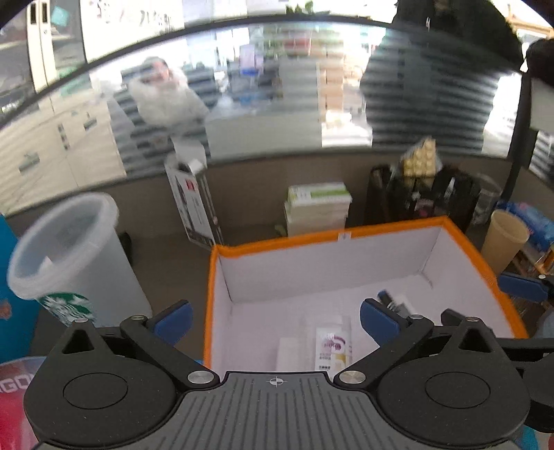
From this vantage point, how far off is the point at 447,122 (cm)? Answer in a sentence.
In camera coordinates, the point at 447,122 has a depth of 35.9 centimeters.

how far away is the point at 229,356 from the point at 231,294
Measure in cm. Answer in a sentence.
From the point at 231,294 to the point at 229,356 it is 8.2 centimeters.

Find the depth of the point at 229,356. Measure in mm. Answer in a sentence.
The point at 229,356 is at a depth of 273 millimeters.

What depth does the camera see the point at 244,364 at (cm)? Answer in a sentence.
The distance from the camera to the point at 244,364 is 27.0 centimeters.

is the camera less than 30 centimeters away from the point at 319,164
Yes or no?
no

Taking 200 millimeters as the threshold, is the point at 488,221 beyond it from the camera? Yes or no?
yes

